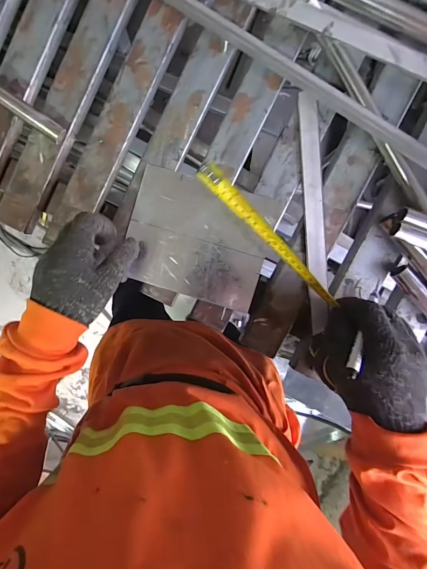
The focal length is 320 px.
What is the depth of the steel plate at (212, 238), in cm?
43.0
